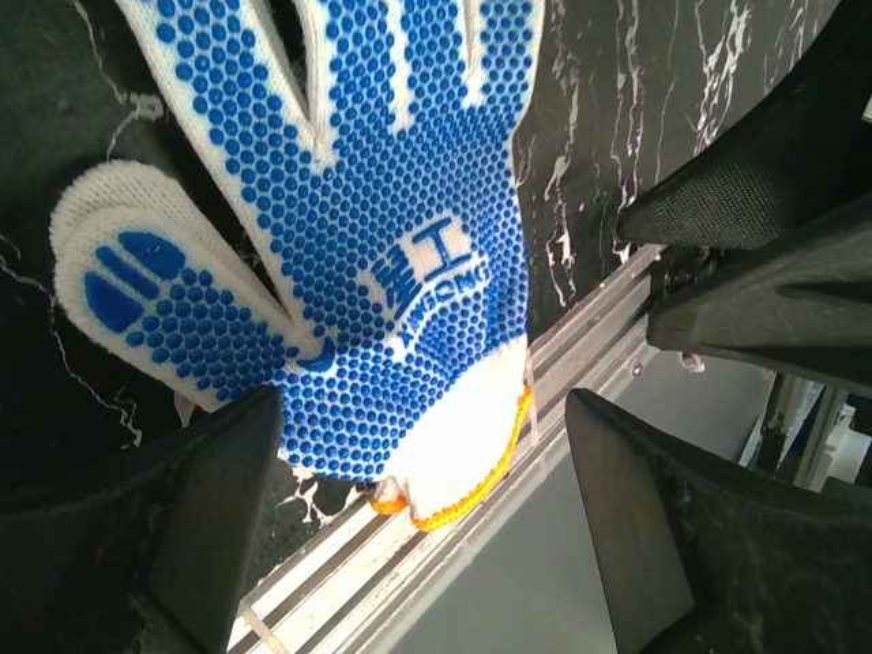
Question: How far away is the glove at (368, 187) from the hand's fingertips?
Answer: 62 mm

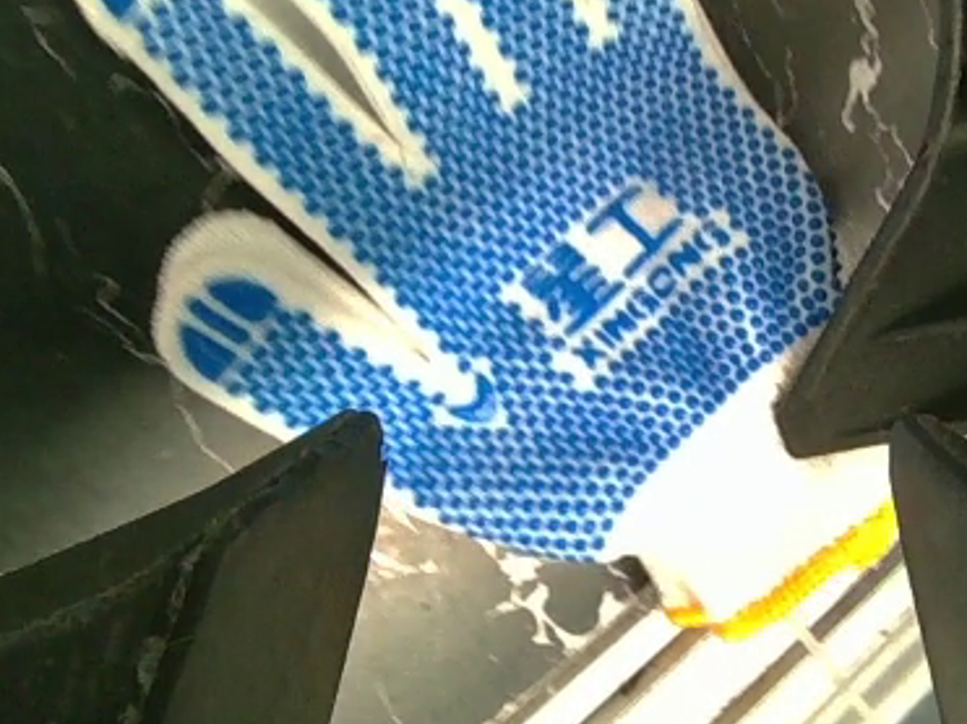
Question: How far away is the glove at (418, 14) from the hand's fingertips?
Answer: 116 mm

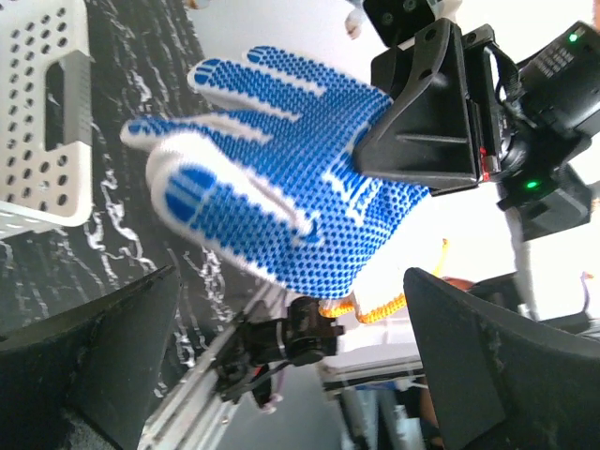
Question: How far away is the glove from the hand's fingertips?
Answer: 43 mm

